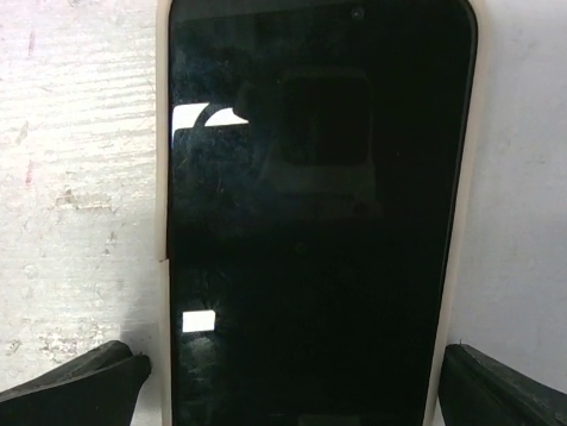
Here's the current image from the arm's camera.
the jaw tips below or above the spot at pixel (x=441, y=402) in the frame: above
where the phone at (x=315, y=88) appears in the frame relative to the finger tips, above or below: above
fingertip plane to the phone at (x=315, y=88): 3.2 centimeters
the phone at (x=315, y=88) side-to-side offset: 0.8 centimeters to the right
